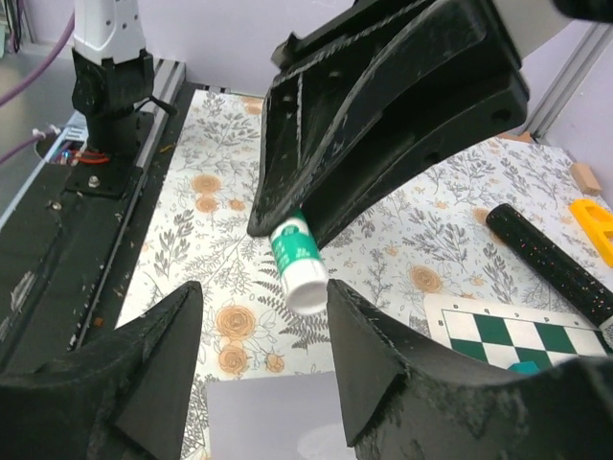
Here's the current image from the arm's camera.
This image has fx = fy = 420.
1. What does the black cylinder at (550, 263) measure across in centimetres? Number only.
3.8
